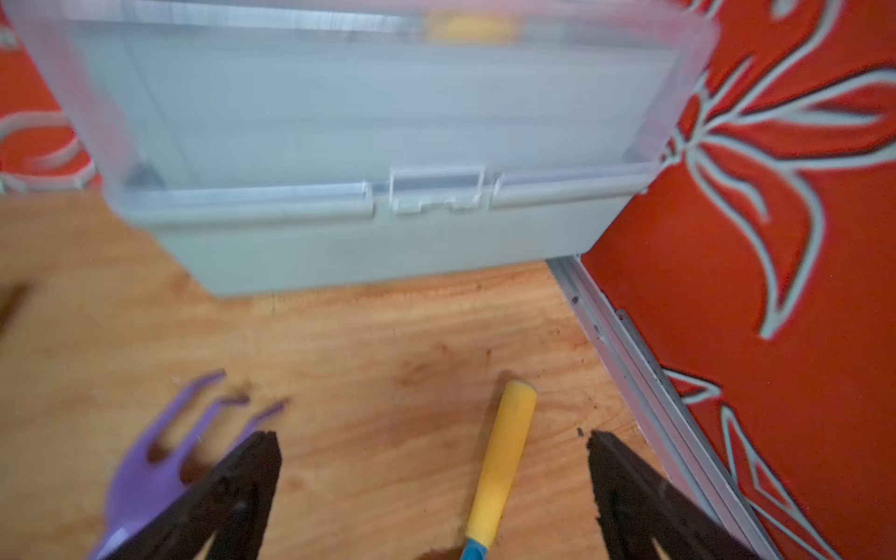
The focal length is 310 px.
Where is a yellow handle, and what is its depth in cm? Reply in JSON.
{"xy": [502, 461], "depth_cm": 21.7}
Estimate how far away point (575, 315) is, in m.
0.321
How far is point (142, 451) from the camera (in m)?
0.205
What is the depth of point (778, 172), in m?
0.220
